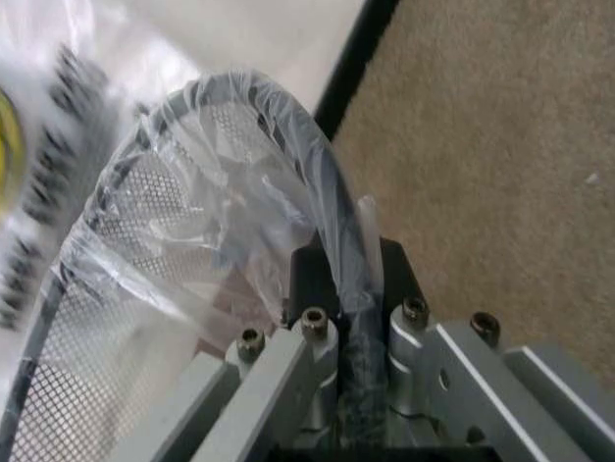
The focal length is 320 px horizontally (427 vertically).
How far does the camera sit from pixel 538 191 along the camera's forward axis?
306 mm

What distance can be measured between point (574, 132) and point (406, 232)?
0.173 m

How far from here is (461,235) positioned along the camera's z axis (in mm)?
347

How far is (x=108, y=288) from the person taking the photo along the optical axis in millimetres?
190

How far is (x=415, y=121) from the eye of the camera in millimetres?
409

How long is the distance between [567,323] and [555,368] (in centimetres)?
26.9

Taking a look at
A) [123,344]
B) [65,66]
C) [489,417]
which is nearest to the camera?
[489,417]

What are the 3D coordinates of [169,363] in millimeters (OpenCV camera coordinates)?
(-88, 63, 201)

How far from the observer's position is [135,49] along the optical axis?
10.20 inches

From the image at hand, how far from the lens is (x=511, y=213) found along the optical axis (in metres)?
0.318

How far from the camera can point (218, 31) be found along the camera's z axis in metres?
0.351

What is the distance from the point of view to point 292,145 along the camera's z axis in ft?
0.378

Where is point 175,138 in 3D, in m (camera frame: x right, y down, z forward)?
(-0.066, -0.034, 0.157)

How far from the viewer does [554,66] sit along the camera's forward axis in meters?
0.314

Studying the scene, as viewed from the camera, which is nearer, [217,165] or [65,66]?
[217,165]

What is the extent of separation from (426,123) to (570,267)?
19.2cm

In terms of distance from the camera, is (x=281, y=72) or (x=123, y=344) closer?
(x=123, y=344)

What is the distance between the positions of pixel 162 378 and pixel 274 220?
11.3cm

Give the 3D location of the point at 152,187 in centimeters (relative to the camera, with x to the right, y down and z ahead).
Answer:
(-8.6, -1.8, 17.5)

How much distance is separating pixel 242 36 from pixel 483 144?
284 millimetres

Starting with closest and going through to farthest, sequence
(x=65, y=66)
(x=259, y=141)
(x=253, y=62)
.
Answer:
(x=259, y=141)
(x=65, y=66)
(x=253, y=62)

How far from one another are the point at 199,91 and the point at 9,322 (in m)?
0.306

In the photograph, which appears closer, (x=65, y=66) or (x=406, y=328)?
(x=406, y=328)
